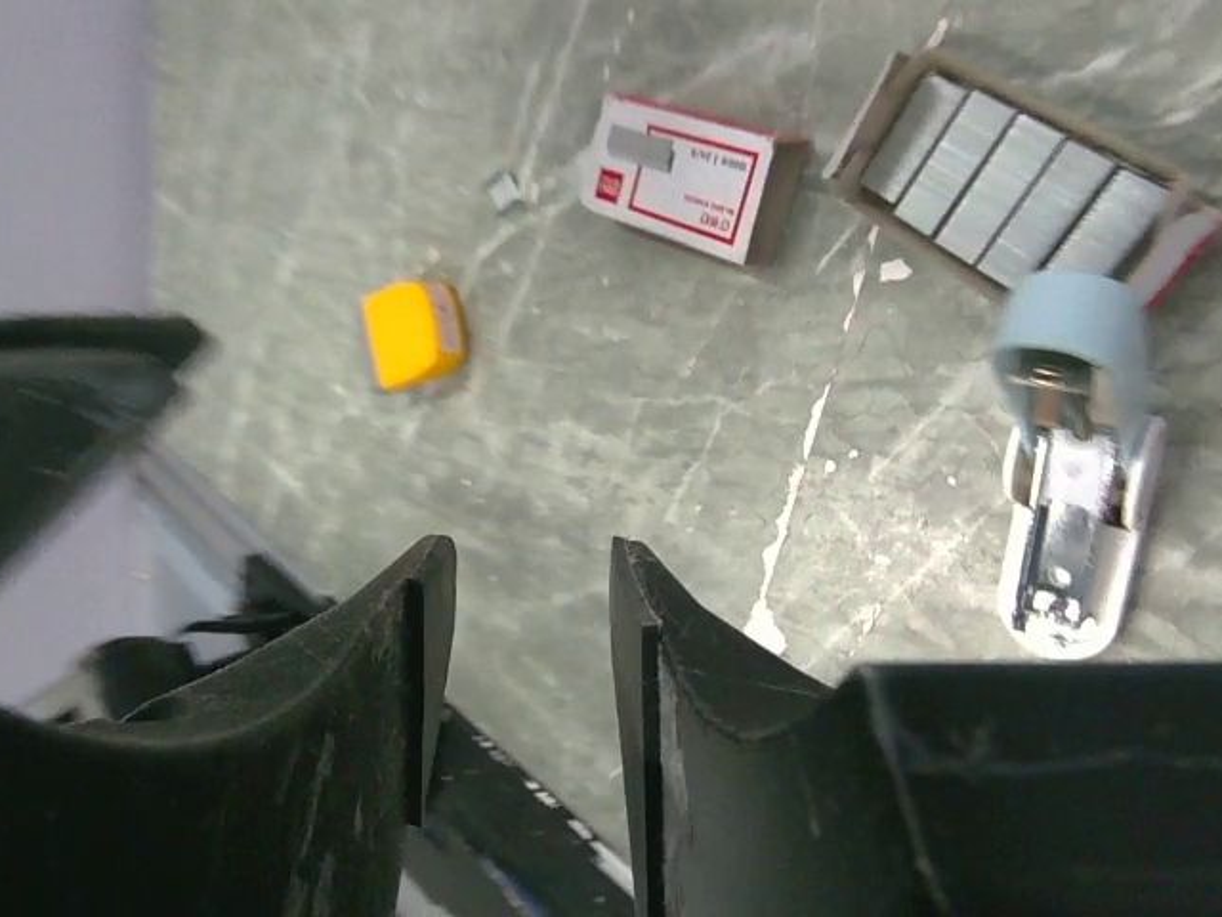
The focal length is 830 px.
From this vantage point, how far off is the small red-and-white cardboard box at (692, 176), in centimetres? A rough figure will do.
25 cm.
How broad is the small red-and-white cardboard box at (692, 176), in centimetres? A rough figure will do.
4 cm.
